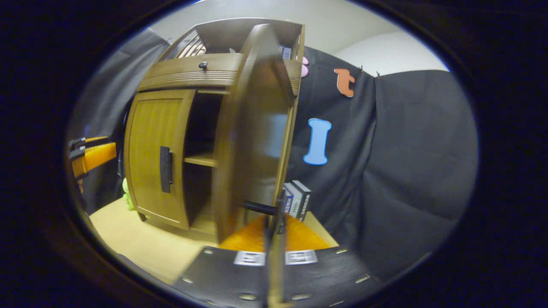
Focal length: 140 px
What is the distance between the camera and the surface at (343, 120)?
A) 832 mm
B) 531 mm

A) 832 mm

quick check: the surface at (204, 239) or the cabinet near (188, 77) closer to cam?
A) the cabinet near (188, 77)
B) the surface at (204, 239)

A) the cabinet near (188, 77)

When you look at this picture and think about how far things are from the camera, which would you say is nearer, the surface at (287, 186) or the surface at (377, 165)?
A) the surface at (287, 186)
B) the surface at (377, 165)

A) the surface at (287, 186)

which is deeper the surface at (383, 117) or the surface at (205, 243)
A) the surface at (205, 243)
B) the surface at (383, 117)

B) the surface at (383, 117)

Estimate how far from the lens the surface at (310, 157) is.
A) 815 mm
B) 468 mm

A) 815 mm

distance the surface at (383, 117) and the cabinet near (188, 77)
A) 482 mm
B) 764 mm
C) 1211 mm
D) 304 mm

C) 1211 mm

